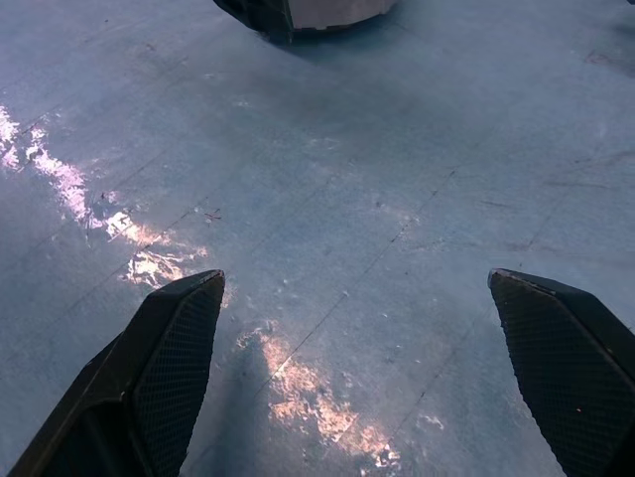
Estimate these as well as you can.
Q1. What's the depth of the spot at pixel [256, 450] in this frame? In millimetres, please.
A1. Close to 108 millimetres.

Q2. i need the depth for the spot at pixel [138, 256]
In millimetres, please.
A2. Roughly 147 millimetres.

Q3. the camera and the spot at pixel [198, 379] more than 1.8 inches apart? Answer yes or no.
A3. Yes

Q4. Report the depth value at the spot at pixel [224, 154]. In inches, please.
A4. It's 6.9 inches away.

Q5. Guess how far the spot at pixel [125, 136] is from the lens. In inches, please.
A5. 7.3 inches.

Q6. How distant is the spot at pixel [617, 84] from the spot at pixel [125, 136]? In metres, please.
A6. 0.232 metres

